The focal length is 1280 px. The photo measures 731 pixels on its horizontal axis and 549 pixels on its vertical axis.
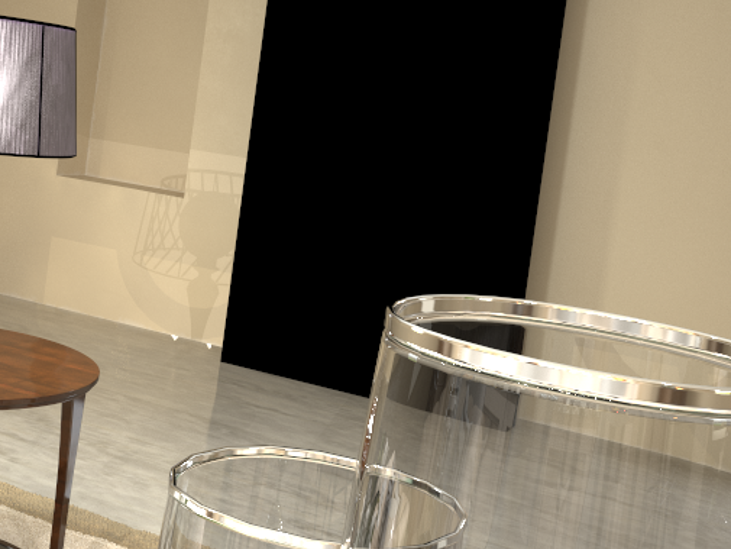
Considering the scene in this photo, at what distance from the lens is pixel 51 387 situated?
241 centimetres

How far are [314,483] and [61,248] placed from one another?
497 centimetres

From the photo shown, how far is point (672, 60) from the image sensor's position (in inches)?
188

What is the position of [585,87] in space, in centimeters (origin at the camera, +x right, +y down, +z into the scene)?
(83, -71, 491)

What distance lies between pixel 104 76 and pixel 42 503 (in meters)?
3.17

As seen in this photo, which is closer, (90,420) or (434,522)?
(434,522)

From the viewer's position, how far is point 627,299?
4910mm

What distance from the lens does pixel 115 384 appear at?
463 cm

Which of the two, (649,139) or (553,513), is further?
(649,139)

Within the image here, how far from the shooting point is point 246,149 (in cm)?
547

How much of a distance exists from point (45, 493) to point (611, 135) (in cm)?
256

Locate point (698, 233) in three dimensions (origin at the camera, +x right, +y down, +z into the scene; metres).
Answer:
(1.19, -0.15, 4.80)

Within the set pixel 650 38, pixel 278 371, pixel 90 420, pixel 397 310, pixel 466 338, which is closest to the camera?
pixel 397 310

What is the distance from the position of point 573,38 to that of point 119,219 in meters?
2.18

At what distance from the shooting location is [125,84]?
5956 millimetres

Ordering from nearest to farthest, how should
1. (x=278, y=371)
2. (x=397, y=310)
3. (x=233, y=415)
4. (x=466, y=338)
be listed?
(x=397, y=310), (x=466, y=338), (x=233, y=415), (x=278, y=371)

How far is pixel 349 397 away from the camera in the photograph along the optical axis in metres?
5.00

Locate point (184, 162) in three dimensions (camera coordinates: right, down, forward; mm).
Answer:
(-833, -511, 5857)

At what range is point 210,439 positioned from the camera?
162 inches

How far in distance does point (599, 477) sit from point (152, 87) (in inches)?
214

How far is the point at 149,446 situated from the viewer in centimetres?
393

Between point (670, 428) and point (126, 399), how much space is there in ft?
12.9
